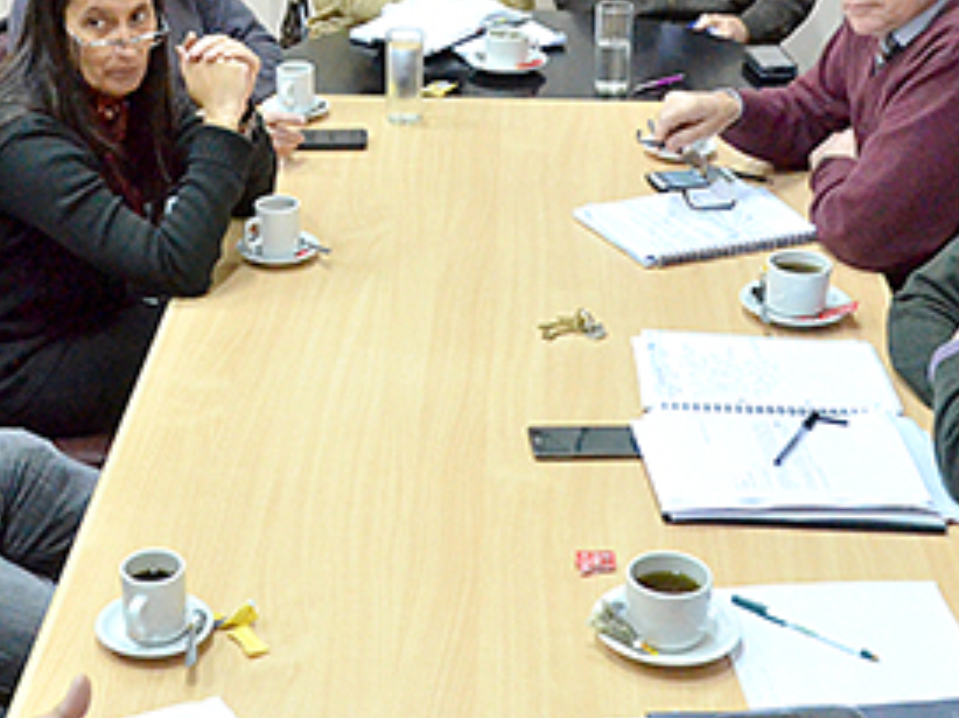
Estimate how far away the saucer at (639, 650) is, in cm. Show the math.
Opposite edges: (588, 622), (741, 638)
Actual size: about 14.9 cm
Size in the image = sqrt((741 - 588)^2 + (638 - 622)^2) = 154 px
Focal length: about 1750 px
Depth = focal length * actual size / size in the image = 1750 * 14.9 / 154 = 169.3 cm
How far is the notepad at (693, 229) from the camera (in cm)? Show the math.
Opposite edges: (574, 212), (814, 231)
Actual size: about 37.8 cm
Size in the image = sqrt((814 - 574)^2 + (231 - 212)^2) = 241 px
Depth = focal length * actual size / size in the image = 1750 * 37.8 / 241 = 274.5 cm
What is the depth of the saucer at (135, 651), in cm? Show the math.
Opposite edges: (93, 626), (216, 625)
Actual size: about 12.0 cm
Size in the image = sqrt((216 - 93)^2 + (626 - 625)^2) = 123 px
Depth = focal length * actual size / size in the image = 1750 * 12.0 / 123 = 170.7 cm
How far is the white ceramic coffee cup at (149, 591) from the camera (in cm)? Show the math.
Opposite edges: (153, 548), (153, 648)
Actual size: about 9.7 cm
Size in the image = 648 - 548 = 100 px
Depth = focal length * actual size / size in the image = 1750 * 9.7 / 100 = 169.8 cm
